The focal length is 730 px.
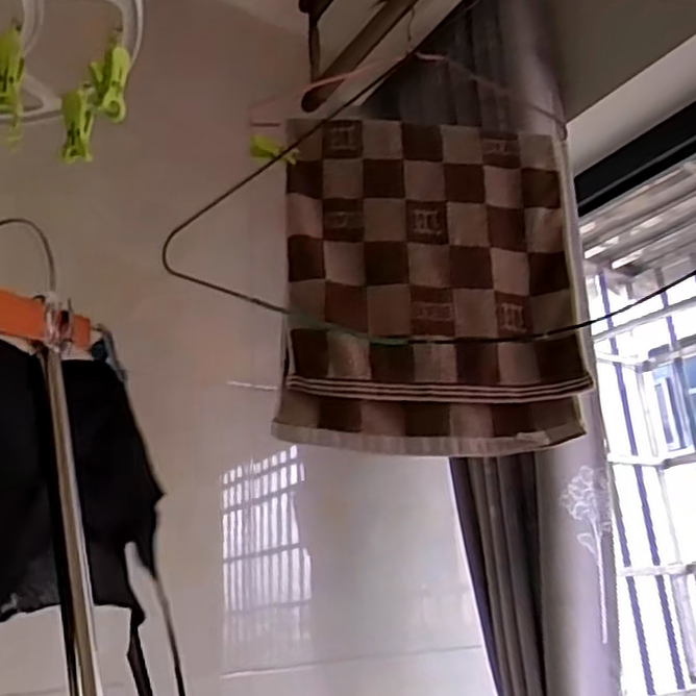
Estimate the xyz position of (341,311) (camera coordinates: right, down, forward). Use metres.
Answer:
(-0.007, -0.040, 0.777)

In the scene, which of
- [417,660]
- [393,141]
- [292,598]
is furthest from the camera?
[292,598]

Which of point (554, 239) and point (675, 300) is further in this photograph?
point (675, 300)

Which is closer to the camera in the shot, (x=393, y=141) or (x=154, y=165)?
(x=393, y=141)

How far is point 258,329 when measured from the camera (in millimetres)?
1115

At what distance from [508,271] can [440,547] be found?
0.59 m

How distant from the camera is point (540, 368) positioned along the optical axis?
2.505 feet

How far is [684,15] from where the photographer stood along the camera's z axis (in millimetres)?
1008

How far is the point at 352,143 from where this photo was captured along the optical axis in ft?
2.75

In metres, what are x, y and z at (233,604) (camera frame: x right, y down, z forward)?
(-0.265, 0.597, 1.687)

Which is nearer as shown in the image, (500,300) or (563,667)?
(500,300)

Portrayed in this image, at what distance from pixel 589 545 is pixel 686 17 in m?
0.74

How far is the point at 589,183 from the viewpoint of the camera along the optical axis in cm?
141.0

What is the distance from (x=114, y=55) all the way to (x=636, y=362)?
173.2cm

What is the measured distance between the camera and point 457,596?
3.923 feet

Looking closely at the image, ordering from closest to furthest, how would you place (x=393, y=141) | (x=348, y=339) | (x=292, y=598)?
1. (x=348, y=339)
2. (x=393, y=141)
3. (x=292, y=598)

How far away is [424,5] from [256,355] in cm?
63.1

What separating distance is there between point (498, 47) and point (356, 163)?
1.486 ft

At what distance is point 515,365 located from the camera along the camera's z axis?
76.8 centimetres

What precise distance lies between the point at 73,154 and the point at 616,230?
1.58 meters

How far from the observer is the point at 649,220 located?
6.108 feet

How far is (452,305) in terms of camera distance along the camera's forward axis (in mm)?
781

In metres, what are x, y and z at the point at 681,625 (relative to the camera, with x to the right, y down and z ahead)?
(0.788, 0.655, 1.712)
